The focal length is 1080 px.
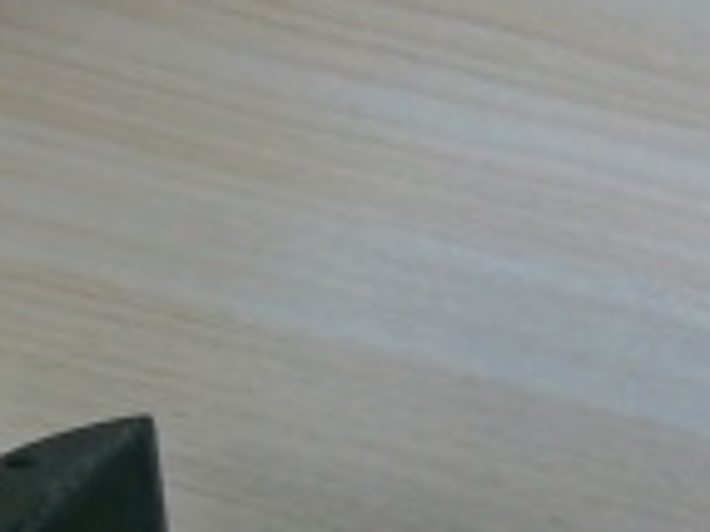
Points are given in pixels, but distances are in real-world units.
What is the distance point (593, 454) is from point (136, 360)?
54 mm

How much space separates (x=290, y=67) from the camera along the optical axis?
0.488 feet

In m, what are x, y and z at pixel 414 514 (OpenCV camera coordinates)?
(0.006, 0.026, 0.114)

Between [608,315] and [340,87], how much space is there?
4.8 cm

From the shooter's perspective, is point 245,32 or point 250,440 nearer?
point 250,440

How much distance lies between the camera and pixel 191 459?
0.404ft

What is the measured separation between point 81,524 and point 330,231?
0.07 metres

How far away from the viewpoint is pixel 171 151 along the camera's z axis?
146 millimetres

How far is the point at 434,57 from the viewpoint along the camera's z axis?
0.474 ft

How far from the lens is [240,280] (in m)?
0.13

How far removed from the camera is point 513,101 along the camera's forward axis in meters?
0.14

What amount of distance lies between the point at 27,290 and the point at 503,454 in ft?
0.20

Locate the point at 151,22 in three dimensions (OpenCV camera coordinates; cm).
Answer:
(-2.6, -3.2, 15.8)

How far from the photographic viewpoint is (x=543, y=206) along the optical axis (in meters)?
0.13

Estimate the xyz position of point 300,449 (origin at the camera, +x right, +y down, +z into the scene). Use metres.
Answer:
(-0.006, 0.020, 0.121)

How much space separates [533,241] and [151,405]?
4.7 cm

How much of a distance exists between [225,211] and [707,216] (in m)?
0.06

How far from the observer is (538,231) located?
12.8cm

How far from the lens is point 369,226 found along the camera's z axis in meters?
0.13

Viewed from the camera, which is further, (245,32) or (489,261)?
(245,32)
